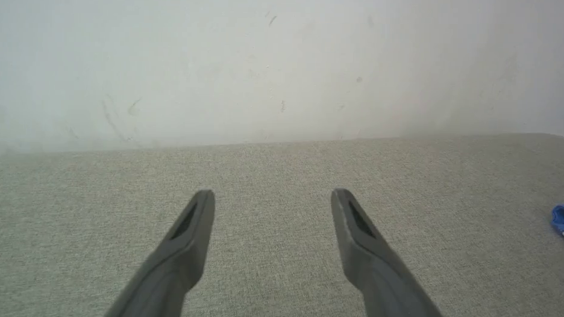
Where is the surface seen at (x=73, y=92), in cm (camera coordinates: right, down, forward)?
(-29.5, -9.3, 41.5)

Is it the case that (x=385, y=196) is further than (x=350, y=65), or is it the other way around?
(x=350, y=65)

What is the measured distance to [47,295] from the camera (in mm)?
188

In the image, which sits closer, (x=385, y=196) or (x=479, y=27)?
(x=385, y=196)

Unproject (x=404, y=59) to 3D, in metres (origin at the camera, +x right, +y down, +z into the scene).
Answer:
(0.199, -0.163, 0.483)

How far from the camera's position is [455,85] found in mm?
536

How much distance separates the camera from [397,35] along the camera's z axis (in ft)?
1.496

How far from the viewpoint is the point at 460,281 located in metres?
0.218

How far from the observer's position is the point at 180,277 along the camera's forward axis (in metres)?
0.076

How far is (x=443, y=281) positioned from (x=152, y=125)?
0.432 m

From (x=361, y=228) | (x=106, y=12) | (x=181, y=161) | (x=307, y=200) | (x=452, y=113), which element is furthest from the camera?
(x=452, y=113)

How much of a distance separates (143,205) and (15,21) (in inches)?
12.03

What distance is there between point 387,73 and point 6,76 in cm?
55.5

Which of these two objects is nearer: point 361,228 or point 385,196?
point 361,228

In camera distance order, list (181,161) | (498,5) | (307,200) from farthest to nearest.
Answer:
(498,5) → (181,161) → (307,200)

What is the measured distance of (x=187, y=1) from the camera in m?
0.375

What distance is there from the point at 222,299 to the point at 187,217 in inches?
5.05

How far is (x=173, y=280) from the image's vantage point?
0.237 ft

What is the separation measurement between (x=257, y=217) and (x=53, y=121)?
1.233 feet

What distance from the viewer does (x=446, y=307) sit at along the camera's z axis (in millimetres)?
201

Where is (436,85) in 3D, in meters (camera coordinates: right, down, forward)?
(0.275, -0.131, 0.526)

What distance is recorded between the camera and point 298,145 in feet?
1.237

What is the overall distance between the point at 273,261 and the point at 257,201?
0.067 m
